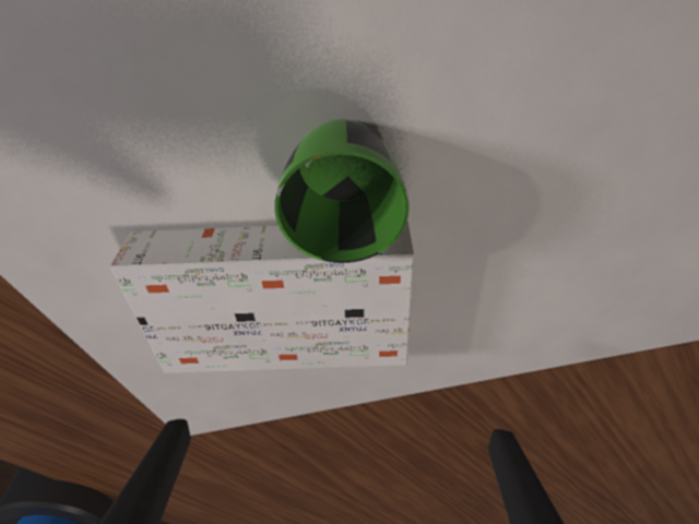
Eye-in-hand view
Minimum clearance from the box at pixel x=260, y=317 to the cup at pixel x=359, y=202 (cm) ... 1.0cm
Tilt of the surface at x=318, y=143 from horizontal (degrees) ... 86°
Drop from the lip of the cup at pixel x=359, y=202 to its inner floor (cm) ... 3.4cm
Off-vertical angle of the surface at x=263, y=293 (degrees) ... 90°
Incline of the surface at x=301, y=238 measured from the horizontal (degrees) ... 88°
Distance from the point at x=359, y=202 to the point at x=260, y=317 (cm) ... 7.1cm
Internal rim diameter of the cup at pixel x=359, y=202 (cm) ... 4.4cm
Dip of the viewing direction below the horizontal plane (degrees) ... 49°
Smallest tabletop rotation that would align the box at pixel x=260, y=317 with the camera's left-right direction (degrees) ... 3°
